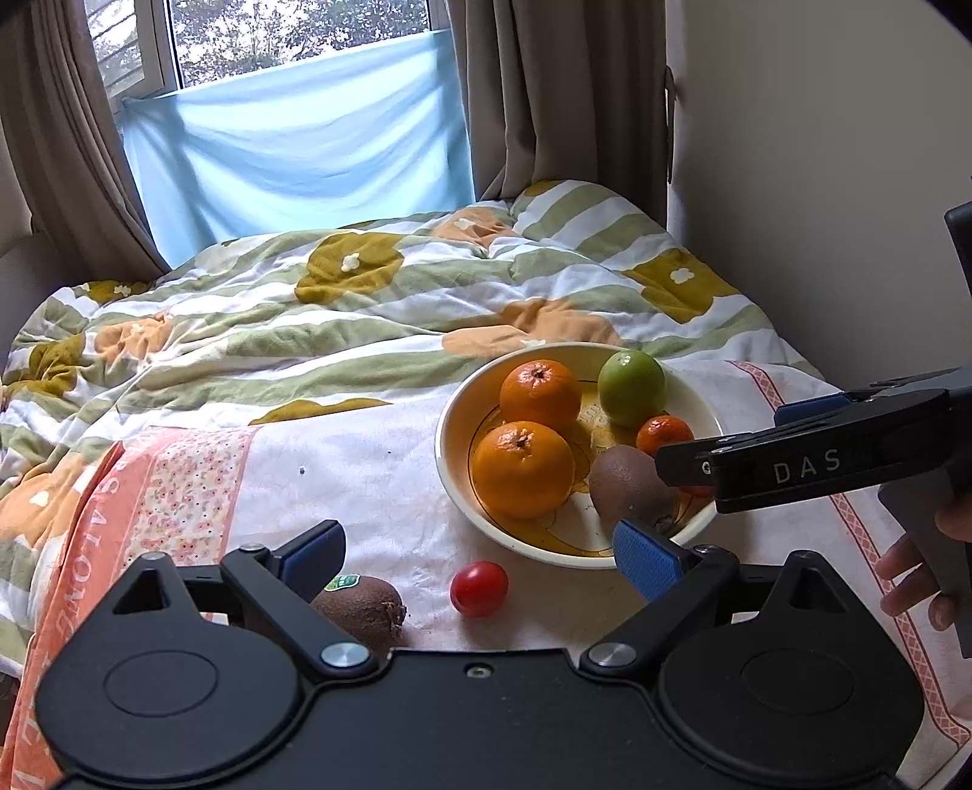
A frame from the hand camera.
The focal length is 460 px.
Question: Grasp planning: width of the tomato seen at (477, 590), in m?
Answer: 0.031

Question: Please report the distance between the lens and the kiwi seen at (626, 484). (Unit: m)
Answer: 0.251

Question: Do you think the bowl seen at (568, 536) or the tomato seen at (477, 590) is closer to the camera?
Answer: tomato

